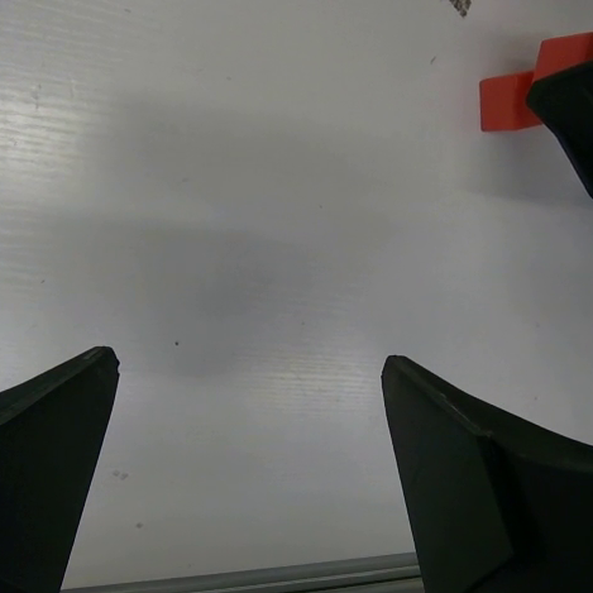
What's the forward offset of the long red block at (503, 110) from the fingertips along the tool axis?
roughly 0.187 m
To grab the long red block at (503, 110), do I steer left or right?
right
